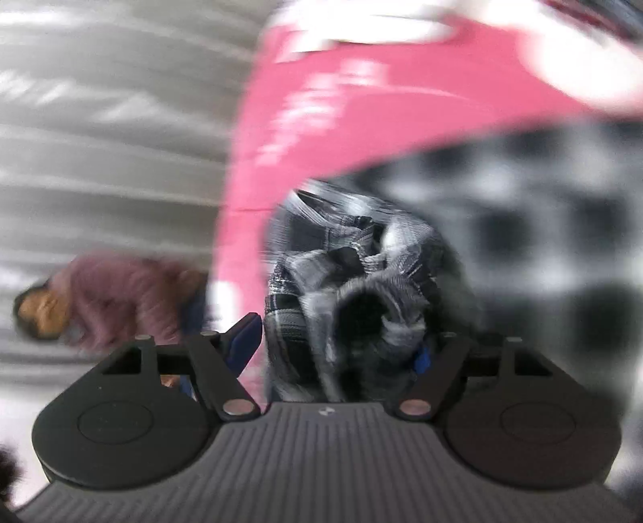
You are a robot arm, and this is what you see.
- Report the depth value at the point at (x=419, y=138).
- Maybe 19.6 cm.
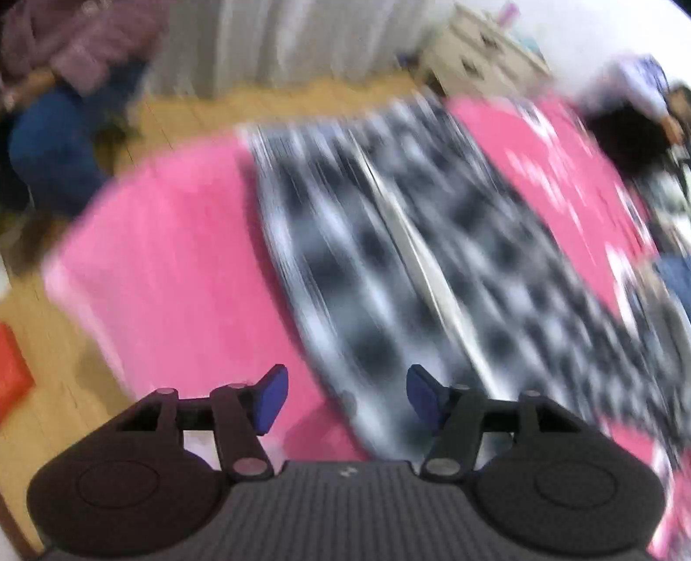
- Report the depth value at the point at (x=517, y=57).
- Maybe 114.7 cm.
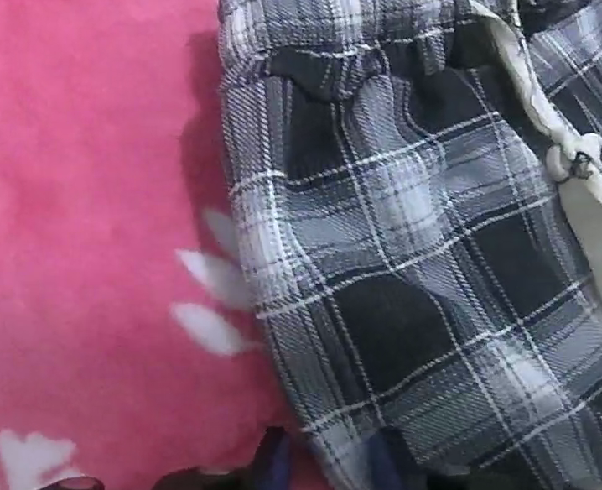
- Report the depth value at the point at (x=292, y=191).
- Maybe 16.9 cm.
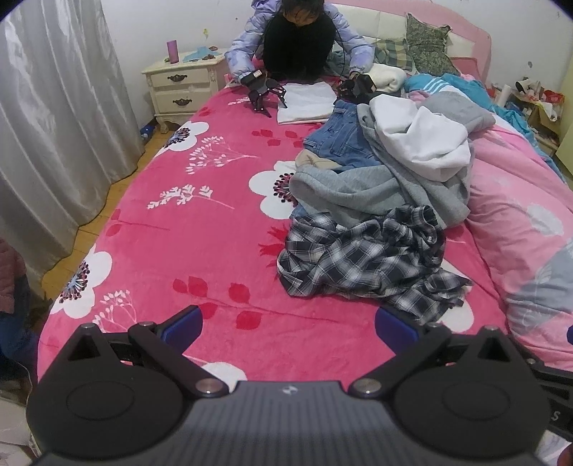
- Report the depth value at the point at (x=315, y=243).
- Maybe 53.9 cm.
